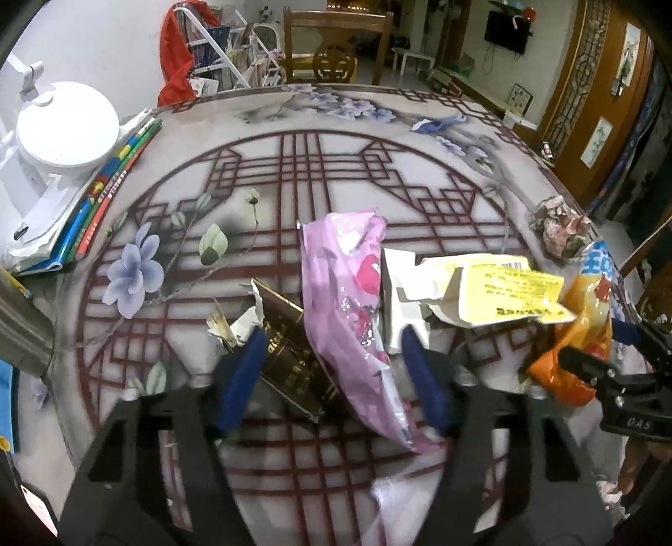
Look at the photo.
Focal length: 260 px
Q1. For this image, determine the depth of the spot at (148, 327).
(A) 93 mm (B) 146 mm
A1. (B)

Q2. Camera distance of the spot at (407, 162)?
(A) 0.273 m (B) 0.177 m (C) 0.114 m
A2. (A)

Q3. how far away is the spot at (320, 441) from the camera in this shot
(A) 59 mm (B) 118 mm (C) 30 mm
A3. (B)

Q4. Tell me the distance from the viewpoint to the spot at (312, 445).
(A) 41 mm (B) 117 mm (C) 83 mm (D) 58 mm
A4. (B)

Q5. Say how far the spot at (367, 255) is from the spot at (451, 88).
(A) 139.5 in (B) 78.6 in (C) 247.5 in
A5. (A)

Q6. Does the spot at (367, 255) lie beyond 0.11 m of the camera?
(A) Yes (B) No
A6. (A)

